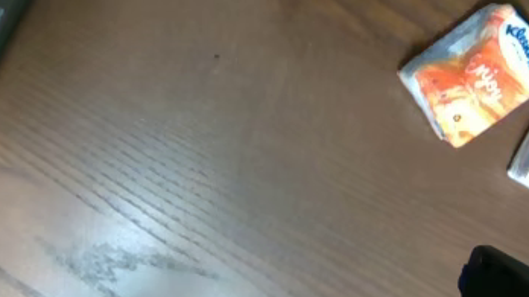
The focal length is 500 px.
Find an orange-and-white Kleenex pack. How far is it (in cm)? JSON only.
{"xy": [485, 67], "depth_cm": 27.4}
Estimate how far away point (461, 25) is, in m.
0.306
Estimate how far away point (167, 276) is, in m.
0.324
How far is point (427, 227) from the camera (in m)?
0.312
